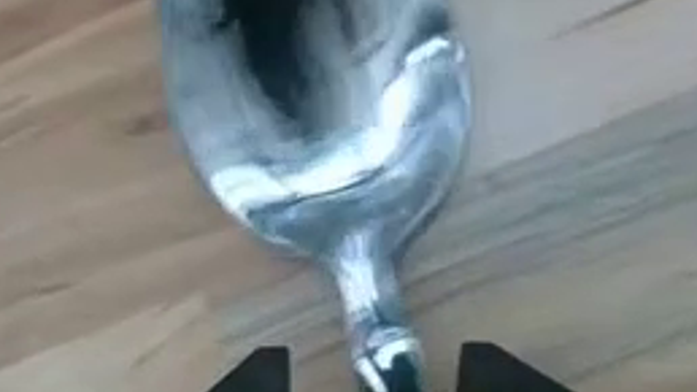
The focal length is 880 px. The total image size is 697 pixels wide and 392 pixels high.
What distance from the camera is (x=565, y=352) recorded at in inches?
4.54

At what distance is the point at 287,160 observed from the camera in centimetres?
10.5

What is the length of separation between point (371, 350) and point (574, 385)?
0.091 ft

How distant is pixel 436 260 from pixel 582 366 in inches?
0.92

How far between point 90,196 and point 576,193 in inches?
2.70

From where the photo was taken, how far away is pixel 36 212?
0.419ft

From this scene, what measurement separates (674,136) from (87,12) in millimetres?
85

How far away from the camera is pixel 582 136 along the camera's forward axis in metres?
0.119

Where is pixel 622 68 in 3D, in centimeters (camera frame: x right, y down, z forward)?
(3.6, -1.7, 11.9)

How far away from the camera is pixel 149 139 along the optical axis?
127mm

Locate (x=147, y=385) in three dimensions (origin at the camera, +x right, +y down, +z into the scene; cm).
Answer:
(-2.9, 2.7, 12.2)

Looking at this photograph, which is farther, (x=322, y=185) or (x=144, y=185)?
(x=144, y=185)

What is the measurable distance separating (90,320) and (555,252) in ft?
0.216

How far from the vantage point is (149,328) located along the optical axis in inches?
4.84

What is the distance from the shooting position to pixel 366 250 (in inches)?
4.23

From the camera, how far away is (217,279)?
0.403ft

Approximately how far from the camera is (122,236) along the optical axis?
0.411ft

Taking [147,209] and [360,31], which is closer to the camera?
[360,31]

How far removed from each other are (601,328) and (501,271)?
0.015 m

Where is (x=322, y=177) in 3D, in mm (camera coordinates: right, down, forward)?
(-3, -2, 105)
